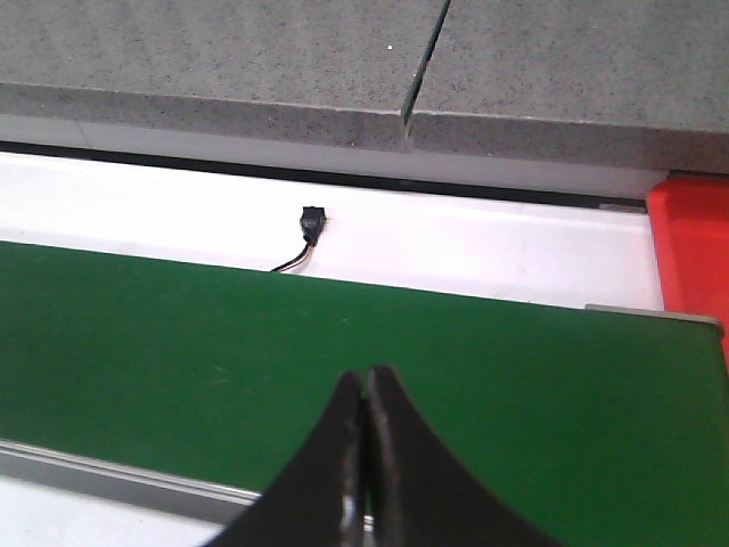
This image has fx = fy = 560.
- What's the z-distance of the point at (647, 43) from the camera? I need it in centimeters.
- Around 51.0 cm
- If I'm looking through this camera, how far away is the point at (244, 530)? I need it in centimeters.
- Around 6.3 cm
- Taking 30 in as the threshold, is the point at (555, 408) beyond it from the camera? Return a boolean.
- False
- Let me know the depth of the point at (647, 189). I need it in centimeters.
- Around 48.9 cm
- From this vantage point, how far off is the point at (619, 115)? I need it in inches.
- Around 17.4 in
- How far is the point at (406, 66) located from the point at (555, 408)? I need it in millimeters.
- Around 341 mm
